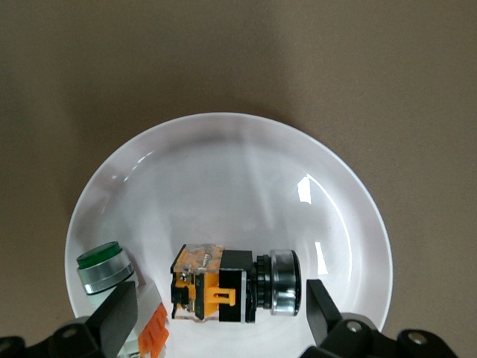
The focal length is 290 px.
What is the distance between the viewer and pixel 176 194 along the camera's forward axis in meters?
0.171

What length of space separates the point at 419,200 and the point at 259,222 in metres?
0.093

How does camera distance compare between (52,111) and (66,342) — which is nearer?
(66,342)

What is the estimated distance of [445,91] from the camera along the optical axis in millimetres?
156

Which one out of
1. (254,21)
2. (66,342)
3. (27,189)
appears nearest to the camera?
(66,342)

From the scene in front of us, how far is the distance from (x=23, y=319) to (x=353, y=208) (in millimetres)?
226

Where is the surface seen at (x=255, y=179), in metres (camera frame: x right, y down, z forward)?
(0.009, 0.000, 0.166)

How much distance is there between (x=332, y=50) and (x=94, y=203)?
15.9 cm

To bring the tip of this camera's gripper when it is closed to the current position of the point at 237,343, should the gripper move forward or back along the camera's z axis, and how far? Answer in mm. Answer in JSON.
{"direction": "forward", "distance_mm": 20}

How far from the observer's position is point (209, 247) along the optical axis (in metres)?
0.169

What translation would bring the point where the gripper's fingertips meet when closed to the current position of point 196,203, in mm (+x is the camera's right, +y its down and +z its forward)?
(-15, -46, 8)

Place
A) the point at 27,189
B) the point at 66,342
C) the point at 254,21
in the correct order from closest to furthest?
the point at 66,342 → the point at 254,21 → the point at 27,189

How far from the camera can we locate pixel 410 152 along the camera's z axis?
162 mm

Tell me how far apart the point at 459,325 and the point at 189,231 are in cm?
17.4

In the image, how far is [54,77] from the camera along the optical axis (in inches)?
6.65

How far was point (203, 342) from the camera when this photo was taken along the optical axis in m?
0.185

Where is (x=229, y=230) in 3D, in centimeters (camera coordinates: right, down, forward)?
(-0.6, 3.0, 17.3)

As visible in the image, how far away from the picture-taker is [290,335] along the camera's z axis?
180 millimetres

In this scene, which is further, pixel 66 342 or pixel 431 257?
pixel 431 257

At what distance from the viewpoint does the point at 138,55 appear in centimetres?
16.4

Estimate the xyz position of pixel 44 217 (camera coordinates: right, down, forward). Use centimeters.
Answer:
(-12.4, 2.4, 18.2)

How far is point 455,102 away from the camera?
0.513ft

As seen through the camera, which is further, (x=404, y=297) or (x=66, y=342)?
(x=404, y=297)

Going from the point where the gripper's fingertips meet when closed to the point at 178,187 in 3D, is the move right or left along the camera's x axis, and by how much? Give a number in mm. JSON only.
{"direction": "left", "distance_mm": 26}

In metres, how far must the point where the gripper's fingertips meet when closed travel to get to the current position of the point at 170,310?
0.045

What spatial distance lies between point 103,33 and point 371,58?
0.151 metres

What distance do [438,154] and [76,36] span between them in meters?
0.217
